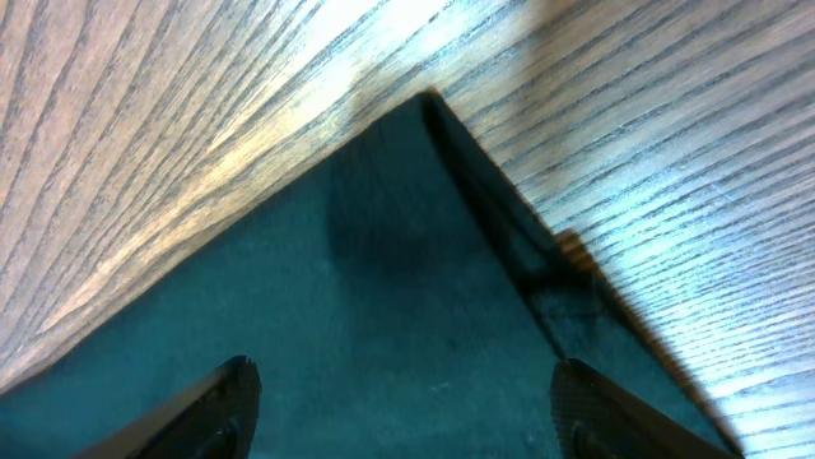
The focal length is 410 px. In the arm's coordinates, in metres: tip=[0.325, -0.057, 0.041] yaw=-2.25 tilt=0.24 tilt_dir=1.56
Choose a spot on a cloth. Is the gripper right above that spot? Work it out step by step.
Cloth: at (383, 293)
Spot straight below the gripper: (432, 256)
Gap right in the image ≈ -0.016 m
Gap up in the image ≈ -0.018 m
Image right, in the arm's axes = (cos(yaw), sin(yaw)) = (cos(-2.25), sin(-2.25)) = (-0.628, -0.778)
Image up, in the arm's axes = (-sin(yaw), cos(yaw)) = (0.778, -0.628)
Move = gap right · image right + gap up · image up = -0.016 · (-0.628, -0.778) + (-0.018) · (0.778, -0.628) = (-0.004, 0.024) m
Goal = tip + move = (0.325, -0.057) + (-0.004, 0.024) = (0.321, -0.033) m
Length of the move = √((-0.004)² + 0.024²) = 0.024 m
Lined up (within 0.02 m)? 0.024 ≥ 0.02, so no
